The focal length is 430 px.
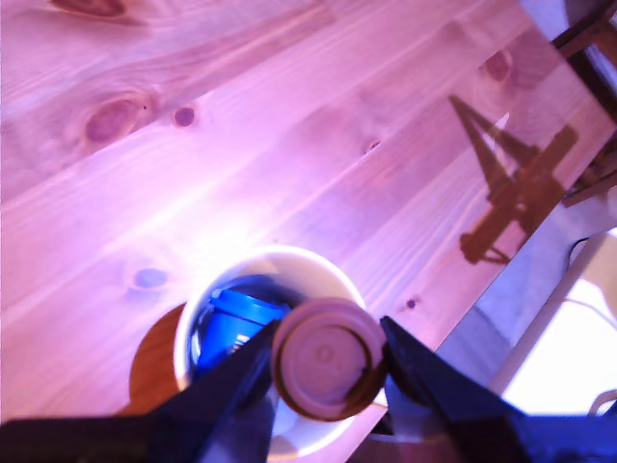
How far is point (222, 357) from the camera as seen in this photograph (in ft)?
0.617

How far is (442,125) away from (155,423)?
33.8cm

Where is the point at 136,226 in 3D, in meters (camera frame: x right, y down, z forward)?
(-0.098, -0.005, 0.244)

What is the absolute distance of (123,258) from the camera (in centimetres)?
23.7

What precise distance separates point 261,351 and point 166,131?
200 mm

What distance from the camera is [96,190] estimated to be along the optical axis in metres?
0.242

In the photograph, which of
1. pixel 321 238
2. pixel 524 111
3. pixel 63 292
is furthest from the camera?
pixel 524 111

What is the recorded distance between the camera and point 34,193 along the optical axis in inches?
9.05

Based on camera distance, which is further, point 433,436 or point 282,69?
point 282,69

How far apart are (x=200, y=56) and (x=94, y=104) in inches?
2.94

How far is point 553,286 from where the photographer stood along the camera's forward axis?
137.9 cm

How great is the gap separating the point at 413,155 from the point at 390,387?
0.249 metres

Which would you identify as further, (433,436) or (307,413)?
(307,413)

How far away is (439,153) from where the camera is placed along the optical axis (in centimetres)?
34.0

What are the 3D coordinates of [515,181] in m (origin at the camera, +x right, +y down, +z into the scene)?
(0.169, -0.044, 0.362)

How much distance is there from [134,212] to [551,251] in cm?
146.6

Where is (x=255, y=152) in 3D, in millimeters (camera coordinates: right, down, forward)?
(-36, -54, 283)

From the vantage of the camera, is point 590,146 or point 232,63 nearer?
point 232,63

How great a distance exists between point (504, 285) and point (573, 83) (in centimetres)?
98.7

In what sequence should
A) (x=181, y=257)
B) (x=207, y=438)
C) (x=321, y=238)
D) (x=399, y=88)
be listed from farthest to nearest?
(x=399, y=88), (x=321, y=238), (x=181, y=257), (x=207, y=438)

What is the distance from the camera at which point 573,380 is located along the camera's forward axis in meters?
0.314

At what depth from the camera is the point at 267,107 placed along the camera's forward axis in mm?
295

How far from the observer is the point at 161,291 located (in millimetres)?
240
